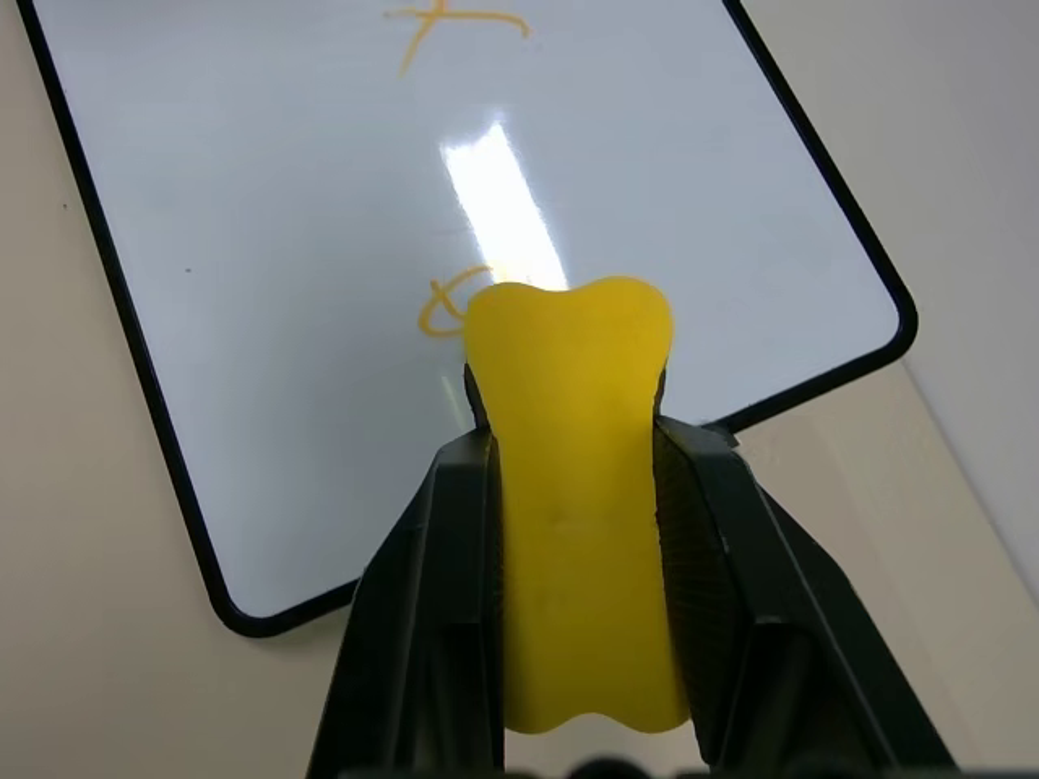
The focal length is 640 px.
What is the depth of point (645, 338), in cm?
9.9
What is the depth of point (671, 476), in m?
0.082
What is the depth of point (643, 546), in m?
0.085
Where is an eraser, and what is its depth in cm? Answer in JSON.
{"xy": [577, 489], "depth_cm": 8.8}
